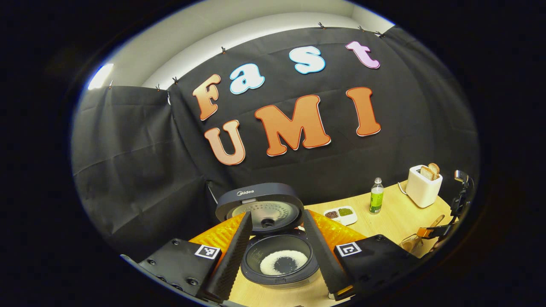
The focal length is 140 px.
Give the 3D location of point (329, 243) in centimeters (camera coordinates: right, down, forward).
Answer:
(4.2, 7.5, 7.4)

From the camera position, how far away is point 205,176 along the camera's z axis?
1.095 m

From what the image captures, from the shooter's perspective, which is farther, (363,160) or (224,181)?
(224,181)

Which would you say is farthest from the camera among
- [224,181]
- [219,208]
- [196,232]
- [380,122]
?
[224,181]

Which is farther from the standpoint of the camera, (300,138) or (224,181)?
(224,181)

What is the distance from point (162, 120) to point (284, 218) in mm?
1205

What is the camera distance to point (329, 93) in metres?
0.614

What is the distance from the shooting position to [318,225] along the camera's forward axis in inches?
4.15

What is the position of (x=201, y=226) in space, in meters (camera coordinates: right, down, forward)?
(-0.579, 0.653, 0.839)

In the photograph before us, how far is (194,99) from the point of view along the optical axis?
2.931 ft

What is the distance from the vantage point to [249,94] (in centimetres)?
75.0

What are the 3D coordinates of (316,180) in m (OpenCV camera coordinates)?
(0.254, 0.174, 0.761)

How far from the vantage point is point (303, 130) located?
2.330 ft

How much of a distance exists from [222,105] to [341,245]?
3.199 feet

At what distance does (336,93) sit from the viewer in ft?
1.980

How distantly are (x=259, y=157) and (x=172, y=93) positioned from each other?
1.155m

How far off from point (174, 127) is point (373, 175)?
1541 millimetres

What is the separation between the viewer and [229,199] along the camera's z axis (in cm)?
27.6

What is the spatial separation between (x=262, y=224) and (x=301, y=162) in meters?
0.480

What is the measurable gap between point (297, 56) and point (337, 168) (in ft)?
2.603

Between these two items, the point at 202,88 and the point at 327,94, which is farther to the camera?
the point at 202,88

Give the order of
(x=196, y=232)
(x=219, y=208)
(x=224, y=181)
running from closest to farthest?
(x=219, y=208)
(x=196, y=232)
(x=224, y=181)

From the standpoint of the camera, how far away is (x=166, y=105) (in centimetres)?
89.8
